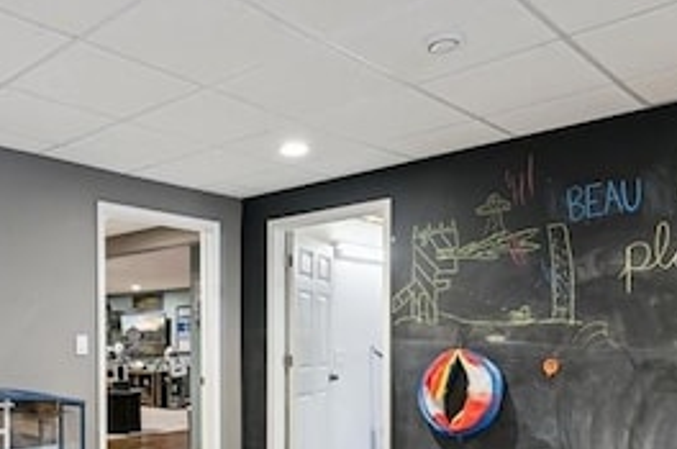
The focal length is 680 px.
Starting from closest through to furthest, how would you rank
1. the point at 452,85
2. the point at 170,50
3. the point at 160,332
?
the point at 170,50, the point at 452,85, the point at 160,332

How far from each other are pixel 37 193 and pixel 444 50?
2.66 metres

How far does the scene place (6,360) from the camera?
12.8ft

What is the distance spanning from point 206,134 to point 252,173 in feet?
3.14

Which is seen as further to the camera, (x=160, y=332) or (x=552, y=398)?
(x=160, y=332)

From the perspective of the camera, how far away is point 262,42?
113 inches

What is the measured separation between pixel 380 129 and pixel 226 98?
1.01m

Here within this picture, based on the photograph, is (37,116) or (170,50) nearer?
(170,50)

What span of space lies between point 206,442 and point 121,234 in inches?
127

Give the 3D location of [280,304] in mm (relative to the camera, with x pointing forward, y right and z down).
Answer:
(5447, -488, 658)

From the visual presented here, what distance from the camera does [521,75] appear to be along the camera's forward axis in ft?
11.1

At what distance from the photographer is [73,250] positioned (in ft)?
14.3

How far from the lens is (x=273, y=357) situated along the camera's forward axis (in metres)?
5.38

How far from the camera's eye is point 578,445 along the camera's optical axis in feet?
12.8

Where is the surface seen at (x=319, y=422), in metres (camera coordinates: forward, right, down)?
(5.82, -0.19, 1.74)

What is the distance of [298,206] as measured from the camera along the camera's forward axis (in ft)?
17.7

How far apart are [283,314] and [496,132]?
2168 millimetres

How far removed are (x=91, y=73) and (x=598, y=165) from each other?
273 centimetres

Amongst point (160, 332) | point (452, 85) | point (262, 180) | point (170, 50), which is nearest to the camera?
point (170, 50)

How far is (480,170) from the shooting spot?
451 cm

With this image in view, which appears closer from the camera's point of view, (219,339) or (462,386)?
(462,386)

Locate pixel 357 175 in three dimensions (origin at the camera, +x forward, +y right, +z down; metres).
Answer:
(5.12, 0.10, -0.31)

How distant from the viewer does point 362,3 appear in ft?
8.58
